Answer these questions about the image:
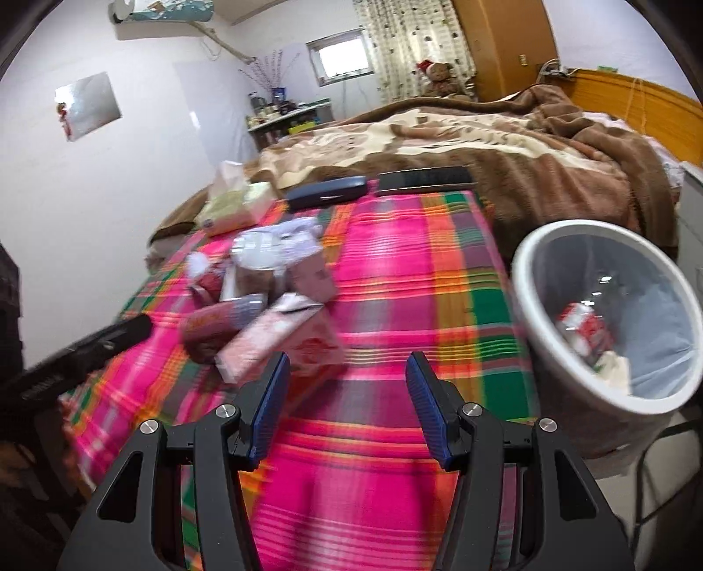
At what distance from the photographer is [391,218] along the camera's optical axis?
1.085 ft

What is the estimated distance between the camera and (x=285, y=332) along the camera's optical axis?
152 mm

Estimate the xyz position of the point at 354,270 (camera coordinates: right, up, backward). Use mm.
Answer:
(10, 22, -269)

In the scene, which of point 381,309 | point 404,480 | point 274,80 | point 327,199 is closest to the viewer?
point 404,480

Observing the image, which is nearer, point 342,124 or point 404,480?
point 404,480

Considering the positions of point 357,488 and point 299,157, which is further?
point 299,157

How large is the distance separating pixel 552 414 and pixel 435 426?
153mm

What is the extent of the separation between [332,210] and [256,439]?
36.6 centimetres

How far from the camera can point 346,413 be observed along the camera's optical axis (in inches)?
6.30

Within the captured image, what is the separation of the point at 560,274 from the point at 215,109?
96.63 inches

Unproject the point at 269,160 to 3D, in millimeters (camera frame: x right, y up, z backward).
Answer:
(-270, 474, -872)

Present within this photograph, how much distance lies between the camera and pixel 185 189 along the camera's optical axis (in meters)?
1.52

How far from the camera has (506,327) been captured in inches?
6.75

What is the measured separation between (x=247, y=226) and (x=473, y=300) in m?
0.40

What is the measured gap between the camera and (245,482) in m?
0.13

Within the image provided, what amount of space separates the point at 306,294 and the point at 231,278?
3.33 inches

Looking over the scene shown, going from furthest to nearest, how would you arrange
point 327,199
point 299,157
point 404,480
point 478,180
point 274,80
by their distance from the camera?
point 274,80, point 299,157, point 478,180, point 327,199, point 404,480

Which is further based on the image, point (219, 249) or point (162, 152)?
point (162, 152)

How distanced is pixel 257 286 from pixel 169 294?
0.24 metres

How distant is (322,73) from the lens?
6.580 ft

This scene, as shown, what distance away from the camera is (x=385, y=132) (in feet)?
3.31

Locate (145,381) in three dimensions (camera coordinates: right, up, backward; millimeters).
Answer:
(-221, -99, -229)

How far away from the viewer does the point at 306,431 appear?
0.16 meters
